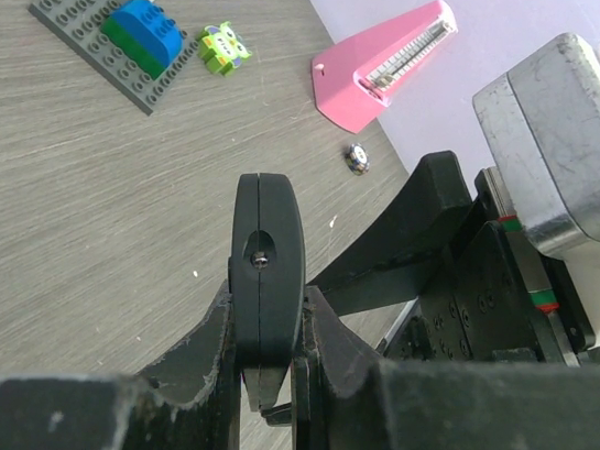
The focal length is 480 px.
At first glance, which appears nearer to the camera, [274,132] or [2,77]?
[2,77]

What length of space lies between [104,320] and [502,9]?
2.294 ft

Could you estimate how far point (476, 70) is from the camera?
2.493 feet

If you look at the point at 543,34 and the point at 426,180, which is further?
the point at 543,34

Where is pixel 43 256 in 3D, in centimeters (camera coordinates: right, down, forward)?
(-17.7, 2.2, 32.0)

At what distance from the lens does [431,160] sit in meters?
0.155

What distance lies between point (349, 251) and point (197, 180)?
0.292 metres

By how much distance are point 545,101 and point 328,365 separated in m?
0.067

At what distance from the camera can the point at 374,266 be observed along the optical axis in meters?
0.182

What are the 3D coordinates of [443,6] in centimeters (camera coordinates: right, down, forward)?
(17.9, -27.5, 60.4)

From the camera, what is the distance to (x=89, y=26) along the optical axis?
1.371 ft

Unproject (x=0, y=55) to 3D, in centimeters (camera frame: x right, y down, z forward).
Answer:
(-22.9, -12.9, 35.3)

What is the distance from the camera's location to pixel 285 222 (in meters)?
0.093

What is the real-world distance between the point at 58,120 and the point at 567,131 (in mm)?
374

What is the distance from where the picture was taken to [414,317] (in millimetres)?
639

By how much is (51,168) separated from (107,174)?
0.045 meters

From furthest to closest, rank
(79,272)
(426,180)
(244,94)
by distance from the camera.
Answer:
1. (244,94)
2. (79,272)
3. (426,180)

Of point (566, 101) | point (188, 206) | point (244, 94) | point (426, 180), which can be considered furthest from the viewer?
point (244, 94)

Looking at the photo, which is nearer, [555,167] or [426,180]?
[555,167]

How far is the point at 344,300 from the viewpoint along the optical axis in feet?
0.677

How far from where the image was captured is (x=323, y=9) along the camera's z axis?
2.689 ft

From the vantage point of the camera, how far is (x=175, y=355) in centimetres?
8.5

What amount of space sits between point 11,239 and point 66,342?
78 mm
